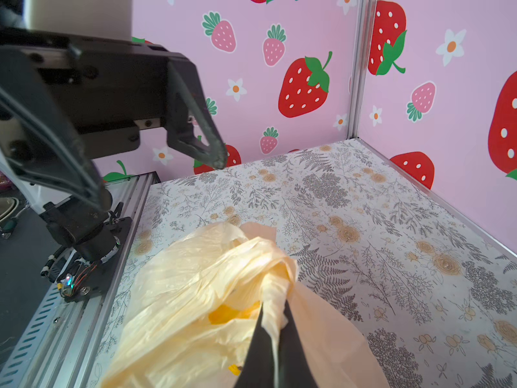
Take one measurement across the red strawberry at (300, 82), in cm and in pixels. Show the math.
Actual span ≈ 15.8 cm
Edge pixels: (283, 80), (328, 87)
Apparent span = √((328 - 283)² + (87 - 80)²) = 46 px
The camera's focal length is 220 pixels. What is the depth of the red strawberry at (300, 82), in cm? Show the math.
Distance from the camera = focal length · actual span / apparent span = 220 · 15.8 / 46 = 75.6 cm
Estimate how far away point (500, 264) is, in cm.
38.1
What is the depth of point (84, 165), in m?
0.093
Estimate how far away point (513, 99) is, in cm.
37.4
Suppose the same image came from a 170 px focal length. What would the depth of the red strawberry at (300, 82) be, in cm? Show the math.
Distance from the camera = focal length · actual span / apparent span = 170 · 15.8 / 46 = 58.4 cm
